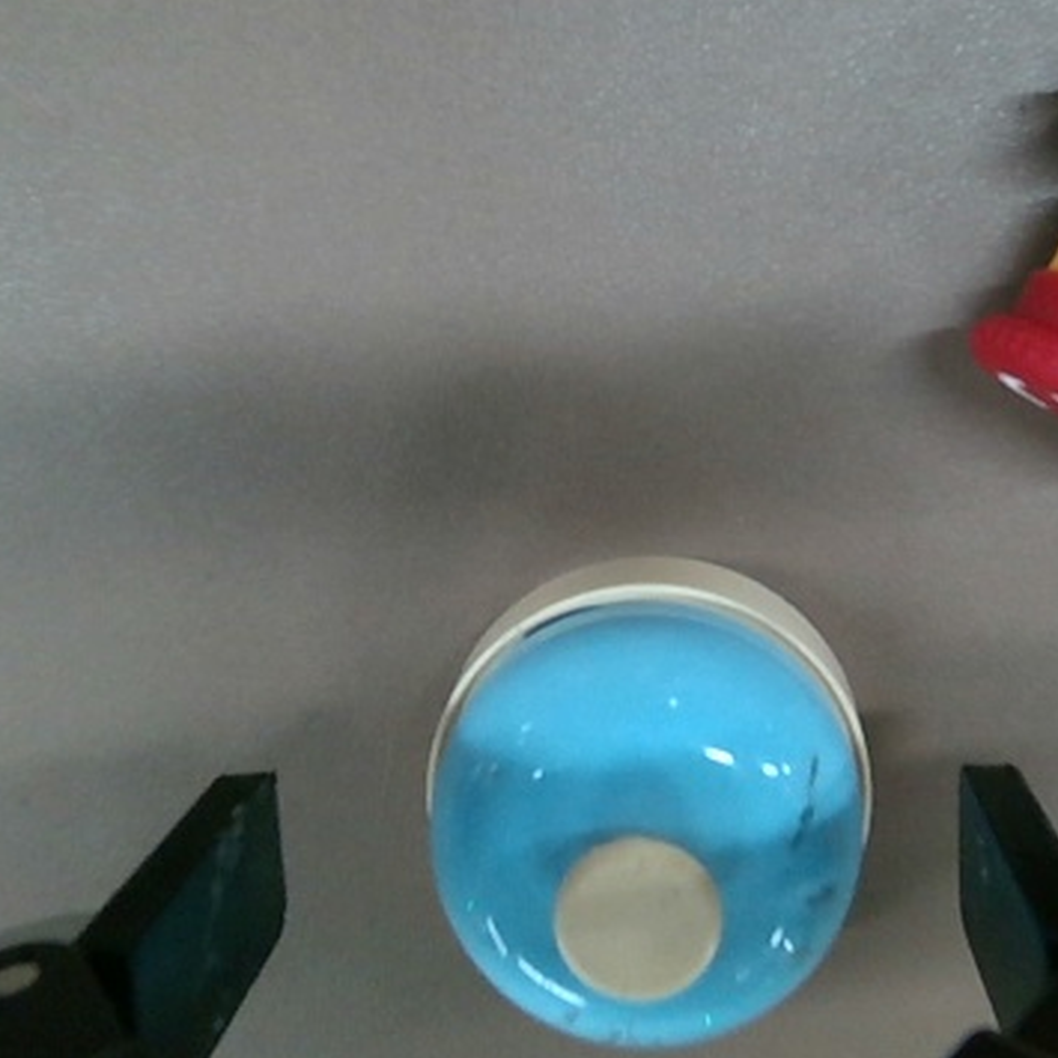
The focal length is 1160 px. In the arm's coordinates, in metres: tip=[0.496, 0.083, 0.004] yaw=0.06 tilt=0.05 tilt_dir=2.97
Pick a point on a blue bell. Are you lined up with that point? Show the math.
Blue bell: at (651, 841)
Spot straight below the gripper: (618, 791)
Gap right in the picture ~ 0.007 m
Gap up in the picture ~ 0.009 m (as if seen from straight overhead; perspective puts the point's pixel below the landing spot)
Picture right, in the arm's axes = (cos(yaw), sin(yaw)) = (cos(0.06), sin(0.06)) = (0.998, 0.060)
Picture up, in the arm's axes = (-sin(yaw), cos(yaw)) = (-0.060, 0.998)
Move = gap right * picture right + gap up * picture up = 0.007 * (0.998, 0.060) + 0.009 * (-0.060, 0.998) = (0.006, 0.009) m
New position = tip + move = (0.496, 0.083) + (0.006, 0.009) = (0.502, 0.092) m
Length of the move = sqrt(0.006**2 + 0.009**2) = 0.011 m
Lined up (within 0.02 m)? 0.011 < 0.02, so yes
